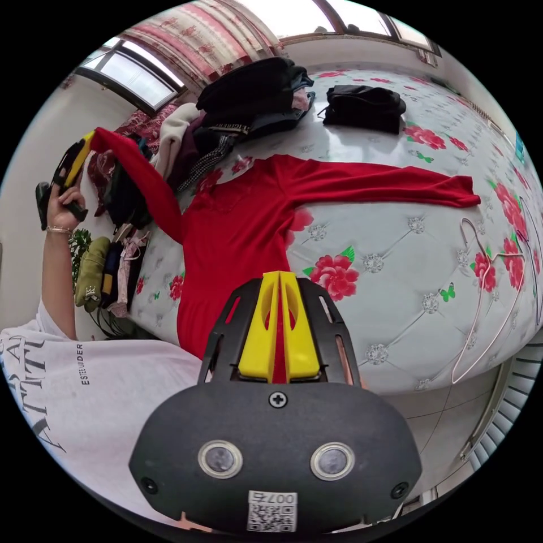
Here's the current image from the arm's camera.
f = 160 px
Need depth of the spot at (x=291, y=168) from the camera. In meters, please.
0.320 m
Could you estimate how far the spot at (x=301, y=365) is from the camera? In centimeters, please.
6.0 cm
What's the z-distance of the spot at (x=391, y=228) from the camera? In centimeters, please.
21.1 cm
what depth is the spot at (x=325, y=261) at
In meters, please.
0.249 m
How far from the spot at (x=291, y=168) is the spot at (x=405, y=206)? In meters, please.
0.258 m
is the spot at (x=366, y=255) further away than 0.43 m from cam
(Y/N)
N
